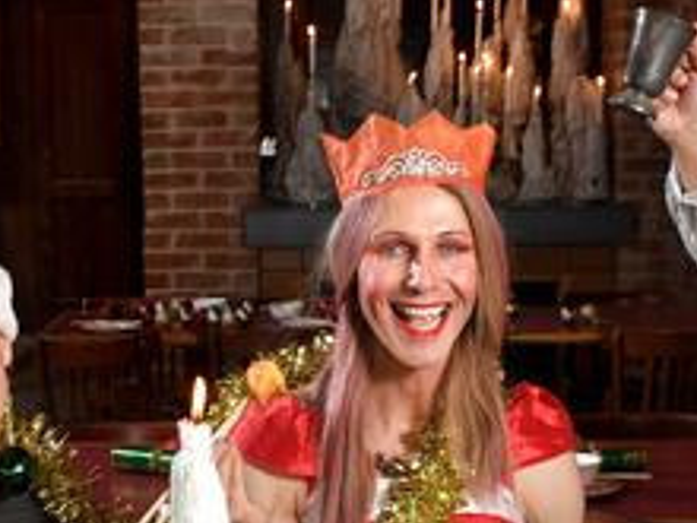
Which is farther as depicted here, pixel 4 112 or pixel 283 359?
pixel 4 112

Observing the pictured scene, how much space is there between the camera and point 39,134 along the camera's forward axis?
466 inches

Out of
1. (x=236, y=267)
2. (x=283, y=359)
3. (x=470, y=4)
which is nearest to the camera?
(x=283, y=359)

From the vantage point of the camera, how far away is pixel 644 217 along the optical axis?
7802 millimetres

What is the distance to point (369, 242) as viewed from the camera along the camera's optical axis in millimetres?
2141

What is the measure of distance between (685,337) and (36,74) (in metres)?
7.59

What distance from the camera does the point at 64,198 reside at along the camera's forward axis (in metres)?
11.8

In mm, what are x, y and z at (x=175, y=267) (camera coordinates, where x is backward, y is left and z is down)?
(-7503, 820, 32)

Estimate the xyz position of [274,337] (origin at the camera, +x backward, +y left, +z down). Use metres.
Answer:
(-5.42, 0.26, 0.26)

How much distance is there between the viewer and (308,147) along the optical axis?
747 cm

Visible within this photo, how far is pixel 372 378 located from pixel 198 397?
34.5 inches

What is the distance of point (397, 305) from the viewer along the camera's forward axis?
2.12m

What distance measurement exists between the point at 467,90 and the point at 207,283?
1679 mm

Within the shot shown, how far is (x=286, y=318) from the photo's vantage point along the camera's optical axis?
18.5 ft

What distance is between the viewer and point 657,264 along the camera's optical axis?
7756 millimetres

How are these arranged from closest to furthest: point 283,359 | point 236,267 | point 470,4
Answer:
point 283,359, point 236,267, point 470,4

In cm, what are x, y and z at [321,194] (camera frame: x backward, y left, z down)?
(-740, 13, -31)

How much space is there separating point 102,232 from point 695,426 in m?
8.33

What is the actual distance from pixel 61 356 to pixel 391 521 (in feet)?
9.79

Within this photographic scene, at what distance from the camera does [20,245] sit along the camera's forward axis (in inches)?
468

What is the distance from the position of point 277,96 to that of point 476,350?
6.02 metres

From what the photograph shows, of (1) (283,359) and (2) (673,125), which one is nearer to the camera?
(2) (673,125)

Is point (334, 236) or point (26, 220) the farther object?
point (26, 220)
